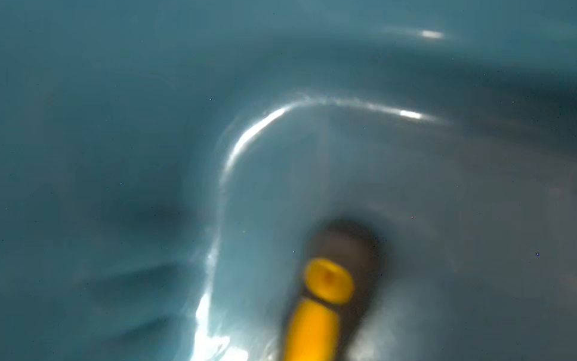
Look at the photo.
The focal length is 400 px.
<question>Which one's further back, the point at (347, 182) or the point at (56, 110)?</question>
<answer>the point at (347, 182)</answer>
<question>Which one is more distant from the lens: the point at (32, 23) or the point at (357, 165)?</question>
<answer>the point at (357, 165)</answer>
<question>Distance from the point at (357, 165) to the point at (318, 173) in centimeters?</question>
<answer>1.1 cm</answer>
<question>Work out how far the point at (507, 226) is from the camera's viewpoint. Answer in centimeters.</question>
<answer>9.0 cm</answer>
